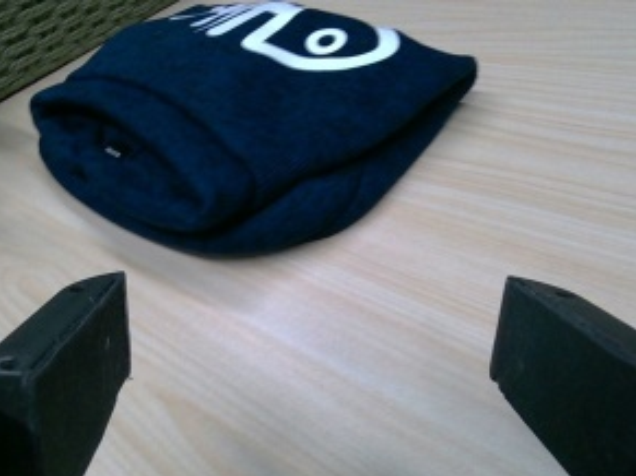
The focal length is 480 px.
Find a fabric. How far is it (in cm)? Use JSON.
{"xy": [245, 114], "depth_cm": 20.7}
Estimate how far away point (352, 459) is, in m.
0.135
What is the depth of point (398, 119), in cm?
20.7
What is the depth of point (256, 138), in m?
0.198
